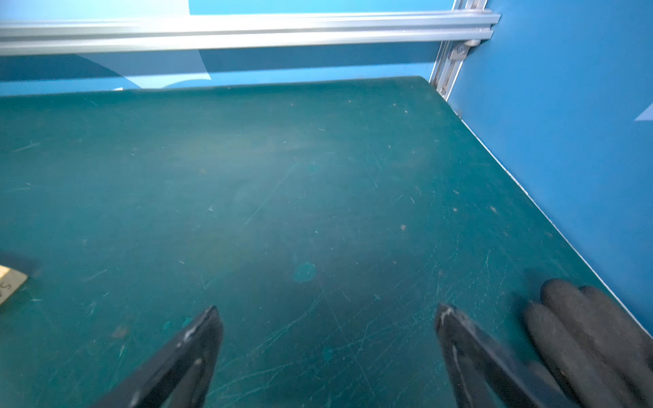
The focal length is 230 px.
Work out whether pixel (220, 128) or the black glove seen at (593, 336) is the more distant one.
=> Probably pixel (220, 128).
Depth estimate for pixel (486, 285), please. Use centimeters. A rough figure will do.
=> It's 19 cm away.
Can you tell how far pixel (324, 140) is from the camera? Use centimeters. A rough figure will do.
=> Depth: 31 cm.
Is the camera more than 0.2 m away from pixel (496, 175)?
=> yes
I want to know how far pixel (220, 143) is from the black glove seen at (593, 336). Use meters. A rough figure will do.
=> Somewhere around 0.37 m.
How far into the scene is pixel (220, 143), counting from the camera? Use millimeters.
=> It's about 299 mm away.
